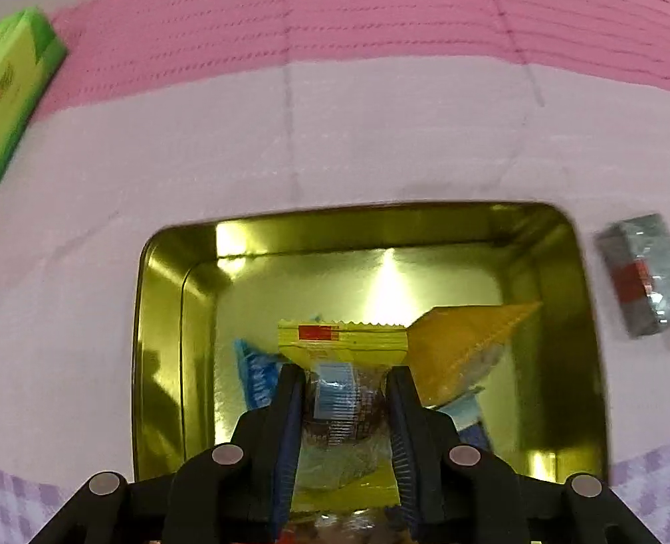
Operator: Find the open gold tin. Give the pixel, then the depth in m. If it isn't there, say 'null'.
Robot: (x=169, y=326), 0.166 m
